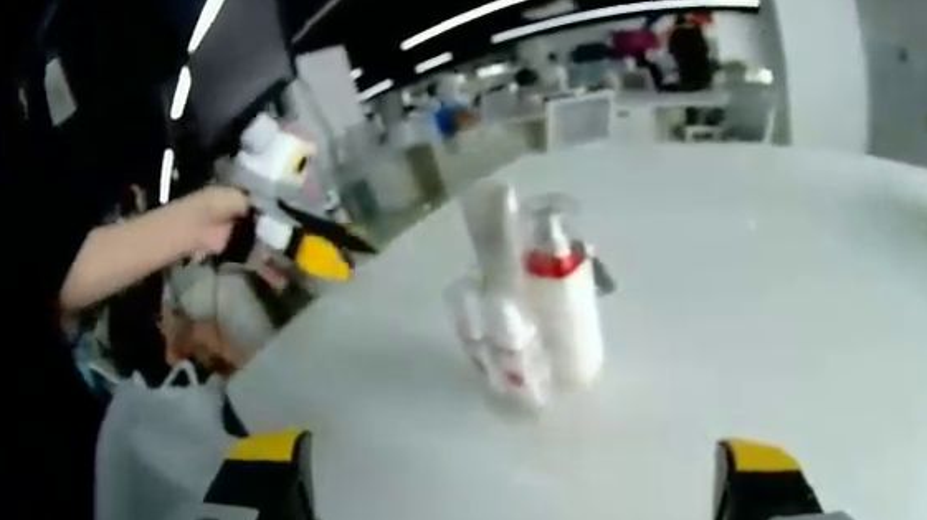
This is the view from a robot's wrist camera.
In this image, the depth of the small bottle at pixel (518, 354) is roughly 25 cm.
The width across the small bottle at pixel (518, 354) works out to 4 cm.
